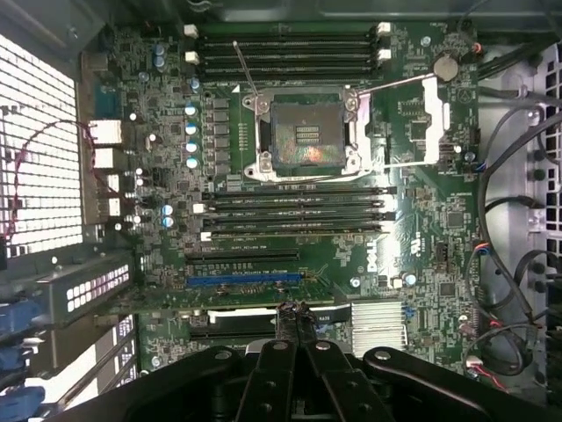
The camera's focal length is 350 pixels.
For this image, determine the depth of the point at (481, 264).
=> 29.0 centimetres.
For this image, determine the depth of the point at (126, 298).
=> 23.2 centimetres.
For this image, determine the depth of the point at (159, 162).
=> 27.5 centimetres.
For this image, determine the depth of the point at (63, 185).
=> 21.8 centimetres.
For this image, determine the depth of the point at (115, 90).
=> 27.1 centimetres.
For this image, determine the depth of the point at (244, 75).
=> 27.1 centimetres.
